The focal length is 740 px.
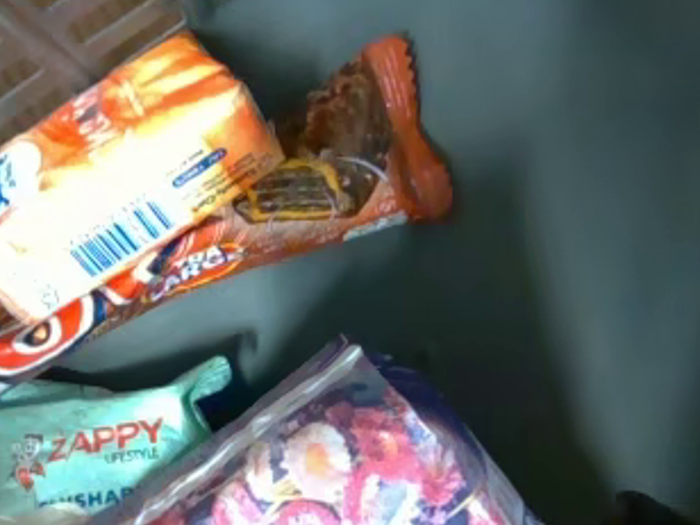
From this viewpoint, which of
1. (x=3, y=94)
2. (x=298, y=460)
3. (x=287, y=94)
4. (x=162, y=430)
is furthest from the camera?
(x=287, y=94)

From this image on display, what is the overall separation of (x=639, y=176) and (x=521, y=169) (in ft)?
0.110

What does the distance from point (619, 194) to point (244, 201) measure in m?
0.111

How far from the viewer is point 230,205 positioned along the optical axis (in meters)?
0.183

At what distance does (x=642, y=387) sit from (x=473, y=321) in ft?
0.171

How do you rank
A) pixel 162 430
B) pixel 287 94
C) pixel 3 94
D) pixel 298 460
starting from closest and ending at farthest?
pixel 298 460, pixel 3 94, pixel 162 430, pixel 287 94

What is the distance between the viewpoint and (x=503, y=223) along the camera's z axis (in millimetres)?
224

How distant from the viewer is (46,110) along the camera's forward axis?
0.187m

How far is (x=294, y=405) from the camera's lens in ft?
0.518

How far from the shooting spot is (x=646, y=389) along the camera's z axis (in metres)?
0.229

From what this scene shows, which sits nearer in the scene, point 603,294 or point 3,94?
point 3,94

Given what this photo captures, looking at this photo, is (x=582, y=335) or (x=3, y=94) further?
(x=582, y=335)

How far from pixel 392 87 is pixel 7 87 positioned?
103 mm

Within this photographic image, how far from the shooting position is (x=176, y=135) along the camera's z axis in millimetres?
167

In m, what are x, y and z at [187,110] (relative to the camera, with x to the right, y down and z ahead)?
(-0.038, -0.035, 0.169)

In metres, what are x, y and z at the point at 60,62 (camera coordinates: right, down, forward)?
(-0.070, -0.049, 0.172)

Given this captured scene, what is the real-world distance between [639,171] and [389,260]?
0.248ft

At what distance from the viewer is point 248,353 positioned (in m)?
0.218

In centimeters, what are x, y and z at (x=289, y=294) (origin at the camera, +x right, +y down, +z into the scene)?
(-1.8, 0.9, 21.9)

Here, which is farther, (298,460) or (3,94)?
(3,94)

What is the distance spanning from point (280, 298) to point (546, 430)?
0.087 m

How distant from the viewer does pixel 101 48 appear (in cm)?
18.0

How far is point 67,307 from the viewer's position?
0.175 metres
